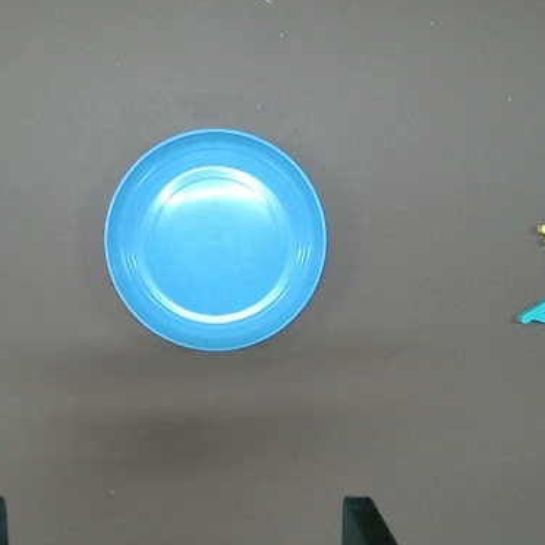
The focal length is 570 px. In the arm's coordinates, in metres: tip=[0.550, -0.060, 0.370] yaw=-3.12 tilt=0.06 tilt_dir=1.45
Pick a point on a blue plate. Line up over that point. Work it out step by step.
Blue plate: pixel (216, 219)
Spot straight below the gripper: (205, 304)
Gap right in the image ≈ 0.013 m
Gap up in the image ≈ 0.079 m
Image right, in the arm's axes = (cos(yaw), sin(yaw)) = (cos(-3.12), sin(-3.12)) = (-1.000, -0.022)
Image up, in the arm's axes = (-sin(yaw), cos(yaw)) = (0.022, -1.000)
Move = gap right · image right + gap up · image up = 0.013 · (-1.000, -0.022) + 0.079 · (0.022, -1.000) = (-0.011, -0.079) m
Goal = tip + move = (0.550, -0.060) + (-0.011, -0.079) = (0.539, -0.139) m
Distance to move = √((-0.011)² + (-0.079)²) = 0.080 m
Already lined up (within 0.02 m)? 0.080 ≥ 0.02, so no
